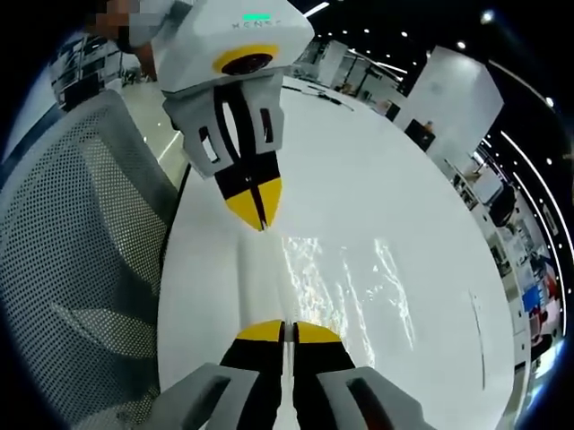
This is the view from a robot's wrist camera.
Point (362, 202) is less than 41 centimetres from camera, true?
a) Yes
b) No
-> a
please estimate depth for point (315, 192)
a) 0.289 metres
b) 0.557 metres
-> a
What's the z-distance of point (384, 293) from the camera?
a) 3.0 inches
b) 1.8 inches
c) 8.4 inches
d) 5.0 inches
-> c
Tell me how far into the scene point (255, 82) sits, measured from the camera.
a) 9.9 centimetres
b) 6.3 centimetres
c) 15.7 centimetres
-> a
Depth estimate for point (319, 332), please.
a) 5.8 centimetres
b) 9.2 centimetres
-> b
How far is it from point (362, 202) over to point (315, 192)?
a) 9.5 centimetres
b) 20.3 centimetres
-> a
